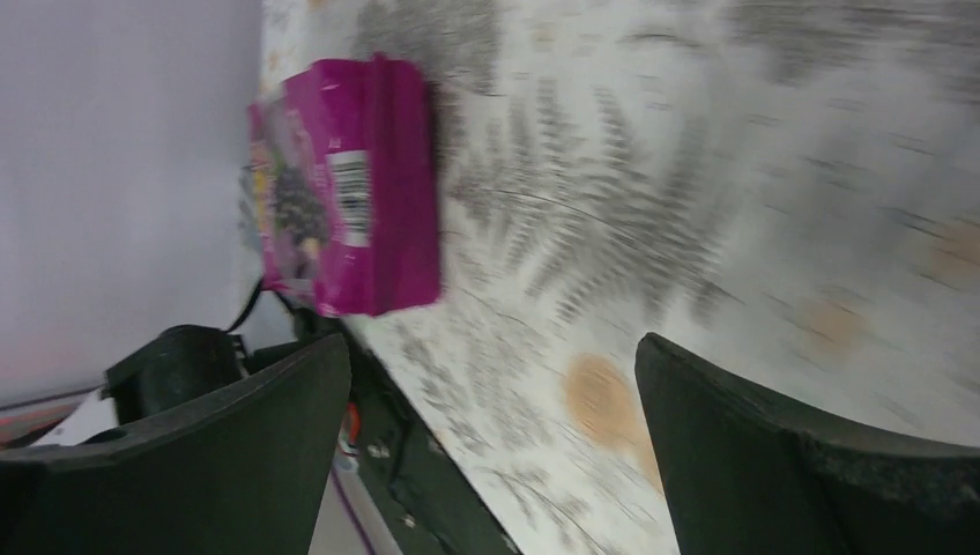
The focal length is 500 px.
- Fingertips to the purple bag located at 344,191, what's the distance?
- around 13.6 centimeters
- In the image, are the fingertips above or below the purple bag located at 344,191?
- below
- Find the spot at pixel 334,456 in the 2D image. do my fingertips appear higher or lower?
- higher
